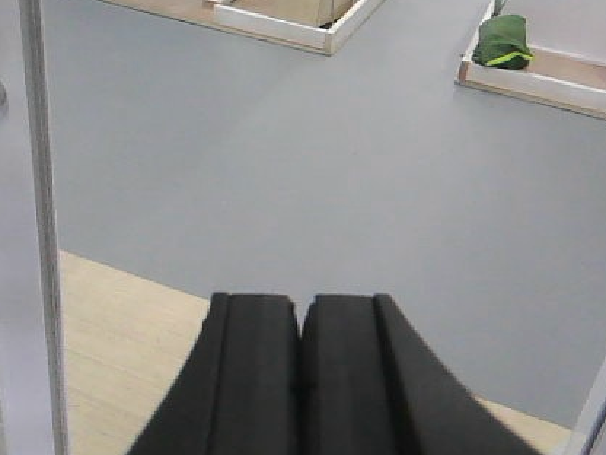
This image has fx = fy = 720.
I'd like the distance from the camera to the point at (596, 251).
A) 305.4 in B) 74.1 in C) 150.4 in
B) 74.1 in
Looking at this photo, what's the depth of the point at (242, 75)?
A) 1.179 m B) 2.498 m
B) 2.498 m
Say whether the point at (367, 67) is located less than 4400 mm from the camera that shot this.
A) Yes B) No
A) Yes
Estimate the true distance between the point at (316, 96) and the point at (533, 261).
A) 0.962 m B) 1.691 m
A) 0.962 m
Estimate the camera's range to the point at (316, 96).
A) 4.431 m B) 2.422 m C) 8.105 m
B) 2.422 m
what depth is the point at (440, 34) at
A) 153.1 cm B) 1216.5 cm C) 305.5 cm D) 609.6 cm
C) 305.5 cm
